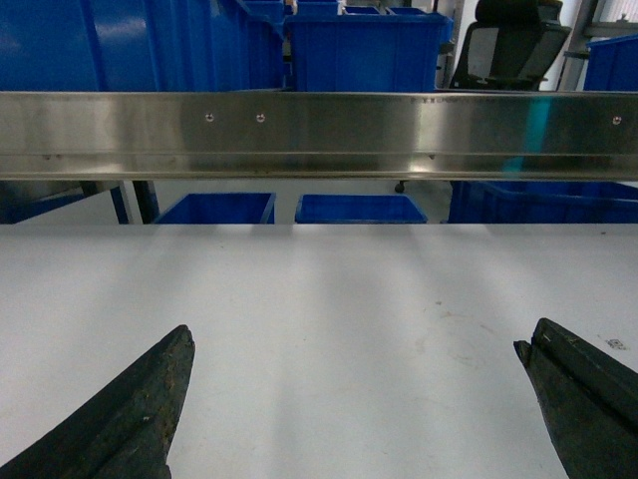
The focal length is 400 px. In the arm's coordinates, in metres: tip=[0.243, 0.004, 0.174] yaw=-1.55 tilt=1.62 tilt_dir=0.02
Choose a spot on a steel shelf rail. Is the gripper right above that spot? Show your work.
Steel shelf rail: at (262, 134)
Going straight down, the gripper lands: below the picture
Gap right in the picture ≈ -0.082 m
Gap up in the picture ≈ 0.386 m
Picture right, in the arm's axes = (cos(yaw), sin(yaw)) = (cos(-1.55), sin(-1.55)) = (0.021, -1.000)
Picture up, in the arm's axes = (-sin(yaw), cos(yaw)) = (1.000, 0.021)
Move = gap right × picture right + gap up × picture up = -0.082 × (0.021, -1.000) + 0.386 × (1.000, 0.021) = (0.384, 0.090) m
Goal = tip + move = (0.243, 0.004) + (0.384, 0.090) = (0.627, 0.094) m
Length of the move = √(0.384² + 0.090²) = 0.394 m
Lined up (within 0.02 m)? 0.394 ≥ 0.02, so no
